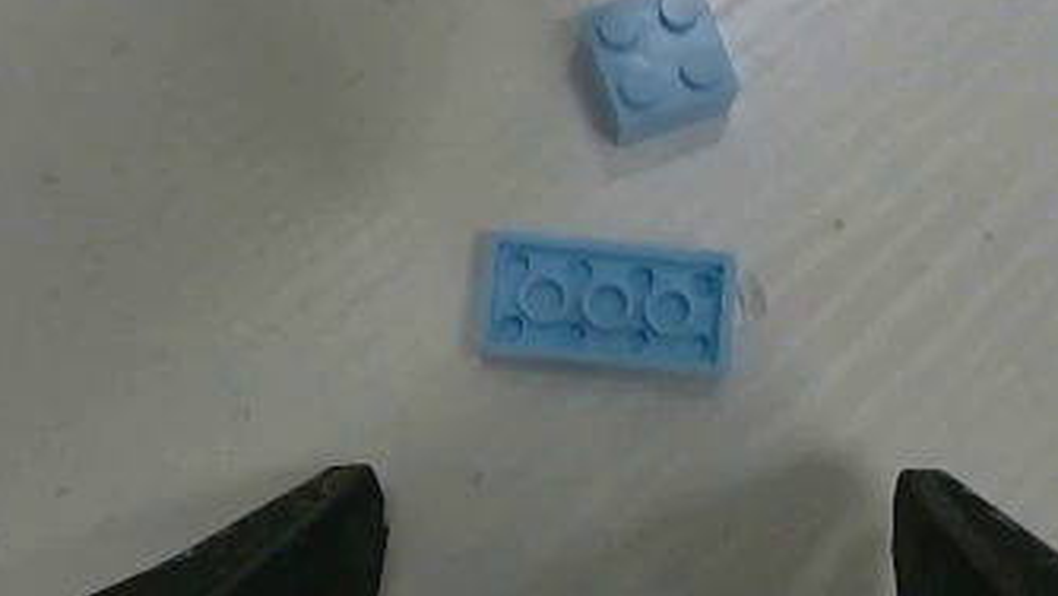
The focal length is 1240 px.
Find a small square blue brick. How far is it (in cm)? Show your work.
Location: (654, 42)
Opposite edges: (599, 81), (719, 41)
Apparent span = sqrt((719 - 599)^2 + (81 - 41)^2) = 126 px
Actual span: about 1.6 cm
Depth = focal length * actual span / apparent span = 1240 * 1.6 / 126 = 15.7 cm
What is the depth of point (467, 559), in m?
0.15
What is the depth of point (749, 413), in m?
0.16
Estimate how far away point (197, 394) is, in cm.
15.4
